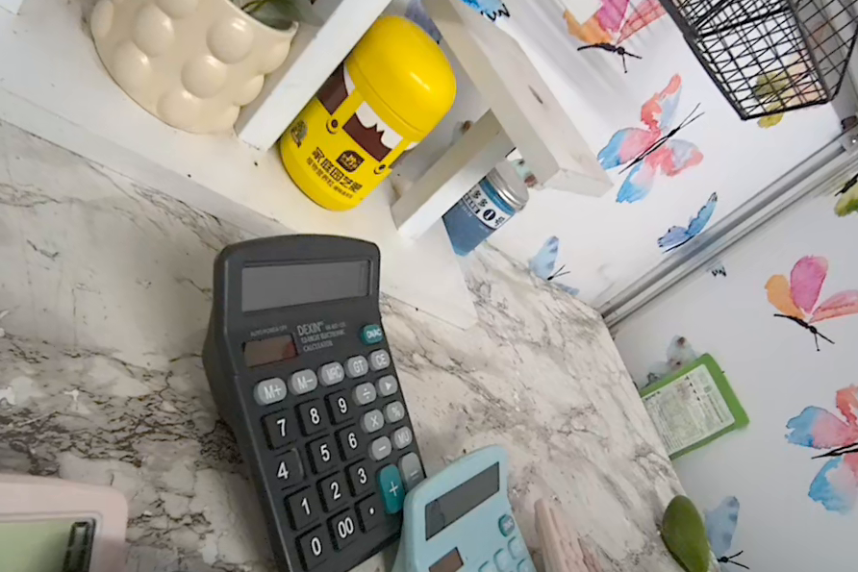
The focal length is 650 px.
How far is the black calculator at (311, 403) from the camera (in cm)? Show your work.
Actual size ~ 14.6 cm
Edges: (276, 238), (347, 570)
Size in pixels = sqrt((347 - 276)**2 + (570 - 238)**2) = 340 px
Depth = focal length * actual size / size in pixels = 650 * 14.6 / 340 = 27.9 cm
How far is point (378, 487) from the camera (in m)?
0.330
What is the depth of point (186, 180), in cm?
37.6
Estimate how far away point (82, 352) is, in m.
0.284
